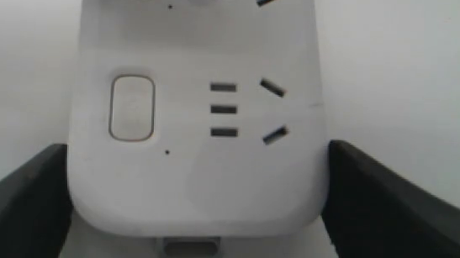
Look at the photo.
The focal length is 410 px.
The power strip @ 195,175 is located 1.7 cm from the end effector's fingertips.
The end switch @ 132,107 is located 3.3 cm from the end effector's fingertips.
